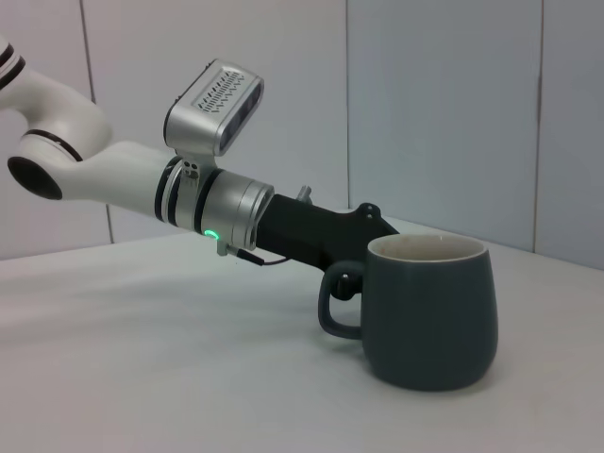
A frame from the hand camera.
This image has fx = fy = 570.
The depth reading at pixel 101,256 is 753 mm.
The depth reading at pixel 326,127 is 930 mm.
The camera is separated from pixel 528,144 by 652 mm.
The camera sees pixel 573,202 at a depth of 614 mm.
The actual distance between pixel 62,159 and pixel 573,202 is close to 505 mm.
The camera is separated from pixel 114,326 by 505 mm.
